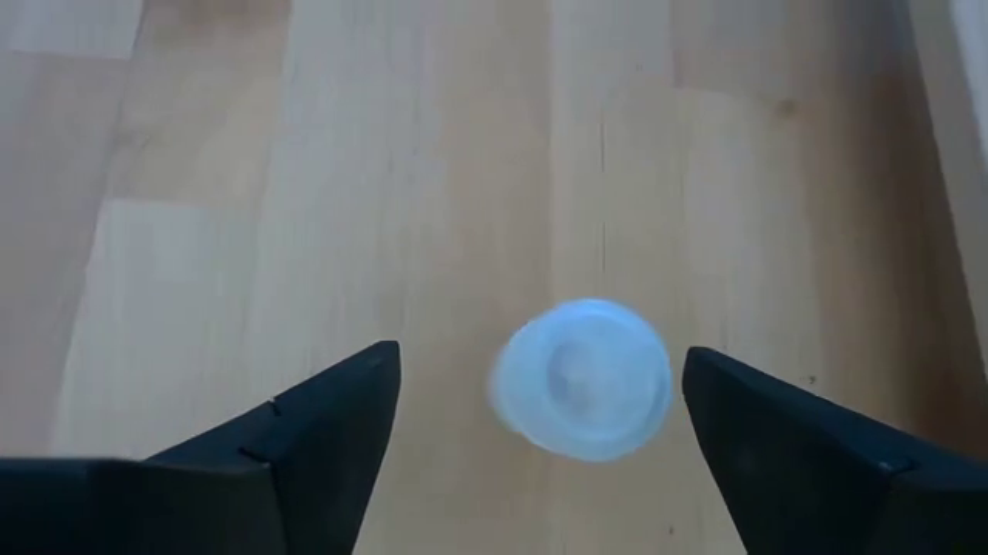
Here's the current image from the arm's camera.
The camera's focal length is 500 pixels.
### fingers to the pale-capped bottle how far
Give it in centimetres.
1.5 cm.

